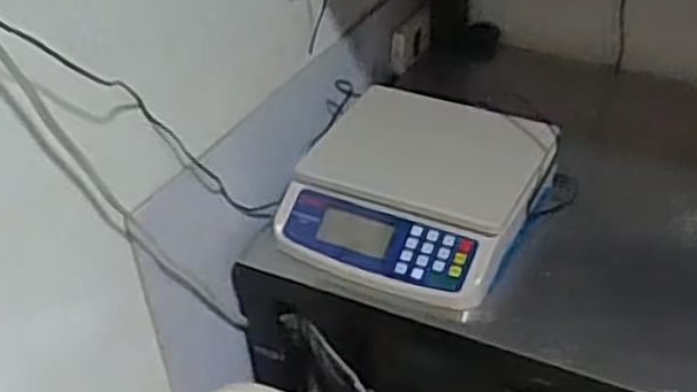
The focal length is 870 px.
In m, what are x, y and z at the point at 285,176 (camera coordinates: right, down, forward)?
(-0.066, -0.019, 0.930)

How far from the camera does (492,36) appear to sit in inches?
44.05

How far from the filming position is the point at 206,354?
0.863 meters

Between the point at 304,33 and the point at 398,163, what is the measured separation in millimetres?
164

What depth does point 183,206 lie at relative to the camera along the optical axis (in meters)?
0.769

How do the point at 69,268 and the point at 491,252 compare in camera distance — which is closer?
the point at 69,268

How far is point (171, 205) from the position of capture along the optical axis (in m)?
0.755

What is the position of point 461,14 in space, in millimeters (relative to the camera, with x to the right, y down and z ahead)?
(141, -221, 1100)

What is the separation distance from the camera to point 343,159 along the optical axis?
0.933 metres

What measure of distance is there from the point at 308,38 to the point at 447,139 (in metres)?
0.177

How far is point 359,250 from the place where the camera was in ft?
2.623

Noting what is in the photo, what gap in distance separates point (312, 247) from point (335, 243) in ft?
0.078

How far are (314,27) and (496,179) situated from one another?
0.244 m

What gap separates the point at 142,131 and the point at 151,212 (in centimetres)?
6.8

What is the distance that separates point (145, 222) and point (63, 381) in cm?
14.6

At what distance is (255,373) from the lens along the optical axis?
0.917 meters

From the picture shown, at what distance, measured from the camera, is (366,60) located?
3.379ft

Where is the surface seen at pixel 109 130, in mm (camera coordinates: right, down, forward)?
(-183, -48, 684)

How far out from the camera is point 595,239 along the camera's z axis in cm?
82.7
